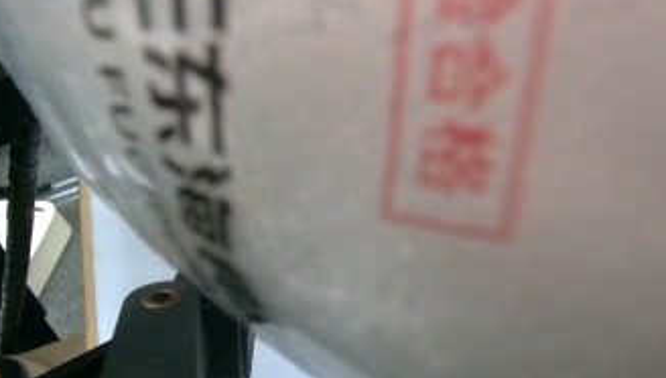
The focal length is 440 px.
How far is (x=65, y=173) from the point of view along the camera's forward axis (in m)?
1.064

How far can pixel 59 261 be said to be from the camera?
1017 mm

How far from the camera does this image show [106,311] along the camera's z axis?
17.0 centimetres

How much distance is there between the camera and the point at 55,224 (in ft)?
3.238

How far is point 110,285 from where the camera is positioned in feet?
0.581

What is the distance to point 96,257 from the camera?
18.7cm

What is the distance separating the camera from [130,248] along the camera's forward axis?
0.187m
